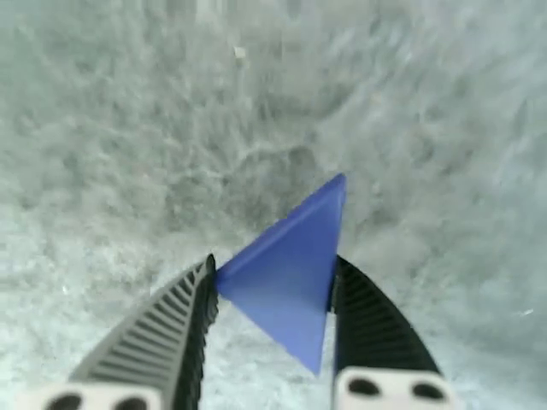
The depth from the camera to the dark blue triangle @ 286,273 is 11.6 cm.
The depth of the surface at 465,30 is 11.1 cm.
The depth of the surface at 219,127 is 12.3 cm.
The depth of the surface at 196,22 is 10.8 cm.
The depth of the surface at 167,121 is 12.2 cm.
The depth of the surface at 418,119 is 12.4 cm.
